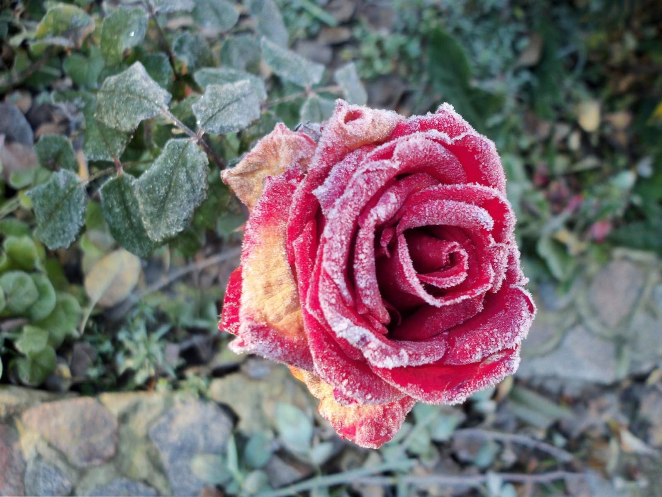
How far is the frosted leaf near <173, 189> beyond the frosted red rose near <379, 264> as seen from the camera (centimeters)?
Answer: 4.2
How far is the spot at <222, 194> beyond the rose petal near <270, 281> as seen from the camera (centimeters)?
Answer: 8.9
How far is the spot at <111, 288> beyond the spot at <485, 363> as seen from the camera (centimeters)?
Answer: 13.9
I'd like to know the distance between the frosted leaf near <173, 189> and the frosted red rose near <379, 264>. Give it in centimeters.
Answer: 8.5
